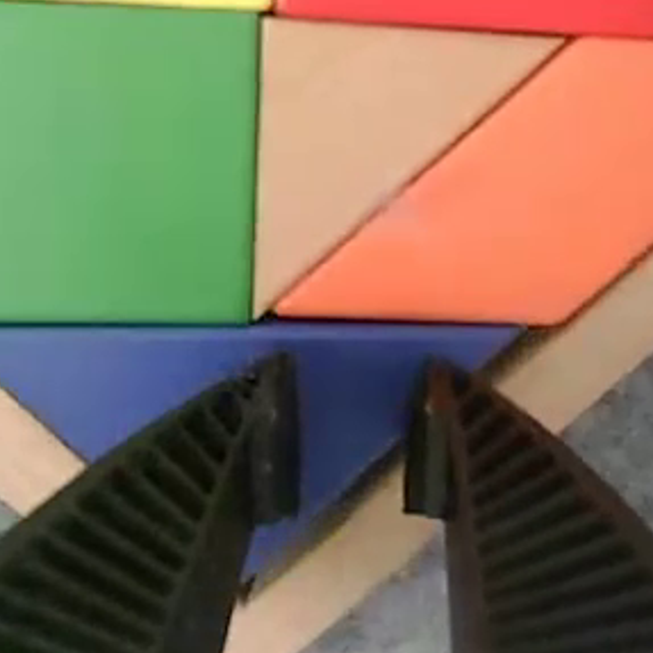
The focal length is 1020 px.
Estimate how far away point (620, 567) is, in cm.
9.2
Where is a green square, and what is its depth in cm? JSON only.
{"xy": [85, 160], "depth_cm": 11.2}
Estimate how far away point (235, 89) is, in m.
0.111
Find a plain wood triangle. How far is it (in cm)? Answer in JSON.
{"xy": [346, 126], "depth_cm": 11.4}
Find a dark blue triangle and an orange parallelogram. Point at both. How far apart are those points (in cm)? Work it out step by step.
Dark blue triangle: at (108, 369), depth ≈ 11.8 cm
Orange parallelogram: at (574, 180), depth ≈ 11.8 cm
Difference across the image ≈ 5.8 cm
Depth difference = 11.8 - 11.8 = 0.0 cm
Straight-line distance = √(difference across the image² + depth difference²) = √(5.8² + 0.0²) = 5.8 cm
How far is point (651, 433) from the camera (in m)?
0.134
